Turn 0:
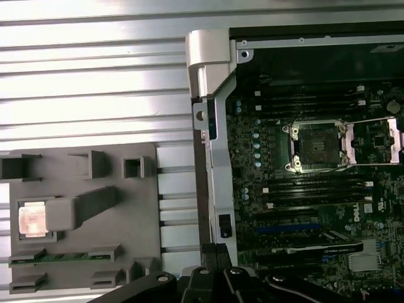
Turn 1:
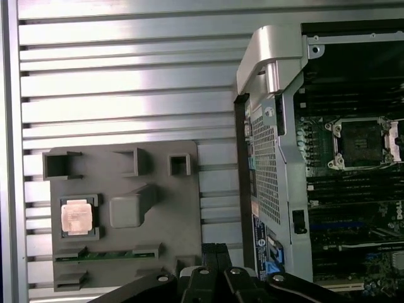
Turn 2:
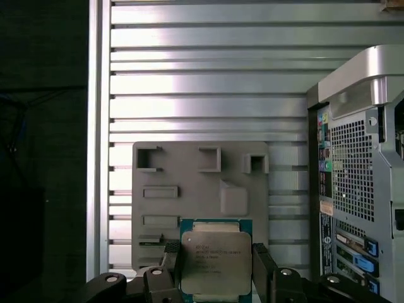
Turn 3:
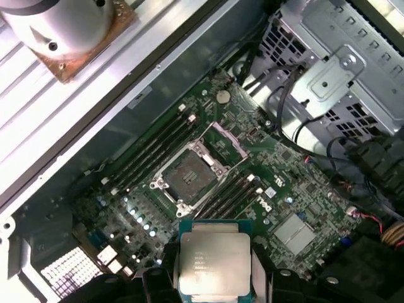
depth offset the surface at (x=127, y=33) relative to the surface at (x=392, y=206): 67 mm.
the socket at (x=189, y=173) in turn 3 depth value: 357 mm.
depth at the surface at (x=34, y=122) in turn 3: 386 mm.
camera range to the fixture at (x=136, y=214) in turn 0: 371 mm.
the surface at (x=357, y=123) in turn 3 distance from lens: 317 mm.
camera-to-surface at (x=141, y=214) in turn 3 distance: 356 mm.
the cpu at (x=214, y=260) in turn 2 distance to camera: 150 mm.
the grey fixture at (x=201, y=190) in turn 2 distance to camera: 401 mm.
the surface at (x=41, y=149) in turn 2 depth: 1254 mm.
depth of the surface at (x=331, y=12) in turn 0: 392 mm.
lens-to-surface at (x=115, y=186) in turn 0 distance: 371 mm.
